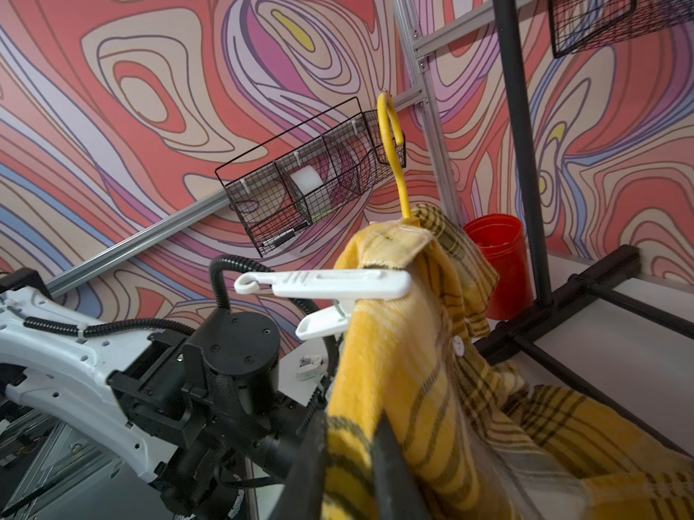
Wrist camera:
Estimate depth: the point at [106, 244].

58.4 cm

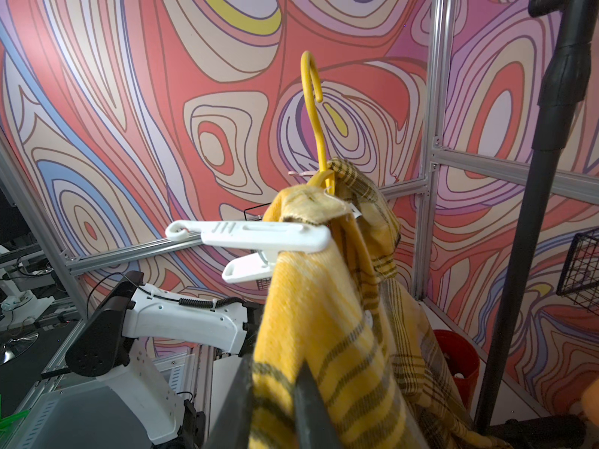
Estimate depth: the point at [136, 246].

63.3 cm

